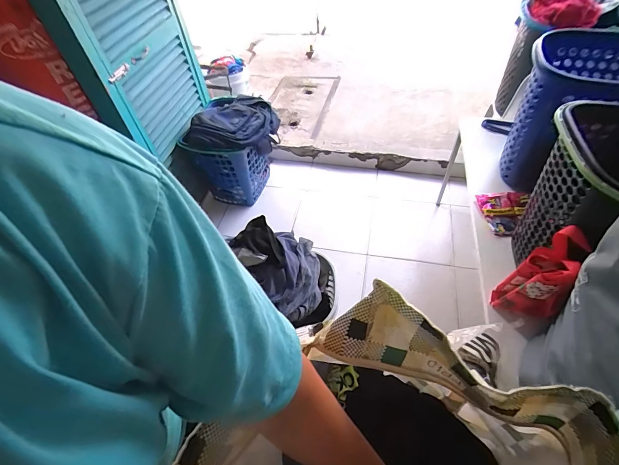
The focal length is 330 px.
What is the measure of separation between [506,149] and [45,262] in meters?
1.22

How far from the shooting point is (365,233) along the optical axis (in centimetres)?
181.5

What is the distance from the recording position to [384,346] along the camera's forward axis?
0.43 metres

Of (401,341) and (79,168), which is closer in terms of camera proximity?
(79,168)

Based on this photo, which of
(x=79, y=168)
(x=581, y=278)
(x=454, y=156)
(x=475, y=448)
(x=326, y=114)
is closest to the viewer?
(x=79, y=168)

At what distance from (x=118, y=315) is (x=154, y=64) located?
5.352ft

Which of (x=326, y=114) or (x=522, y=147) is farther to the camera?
(x=326, y=114)

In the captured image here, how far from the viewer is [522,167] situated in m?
1.02

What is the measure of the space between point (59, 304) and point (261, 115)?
1.49 meters

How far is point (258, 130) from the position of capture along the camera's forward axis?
1.49m

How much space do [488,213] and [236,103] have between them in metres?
1.21

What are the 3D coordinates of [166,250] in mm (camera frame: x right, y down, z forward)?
(-79, 10, 184)

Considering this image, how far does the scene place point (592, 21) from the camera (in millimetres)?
1131

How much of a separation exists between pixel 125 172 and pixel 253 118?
1425 mm

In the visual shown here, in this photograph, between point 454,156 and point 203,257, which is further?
point 454,156

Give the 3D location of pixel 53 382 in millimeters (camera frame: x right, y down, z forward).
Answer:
(-112, 66, 144)

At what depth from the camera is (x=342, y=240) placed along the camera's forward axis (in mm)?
1811

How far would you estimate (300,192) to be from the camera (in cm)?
190.7

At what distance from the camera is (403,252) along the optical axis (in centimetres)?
168.0

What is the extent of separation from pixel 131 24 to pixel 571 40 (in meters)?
1.58

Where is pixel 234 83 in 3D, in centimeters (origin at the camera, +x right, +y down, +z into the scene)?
(-48.1, -95.6, 213.0)

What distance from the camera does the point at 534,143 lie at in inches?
37.50

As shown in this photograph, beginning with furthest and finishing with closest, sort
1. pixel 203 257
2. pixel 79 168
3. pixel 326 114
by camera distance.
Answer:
1. pixel 326 114
2. pixel 203 257
3. pixel 79 168
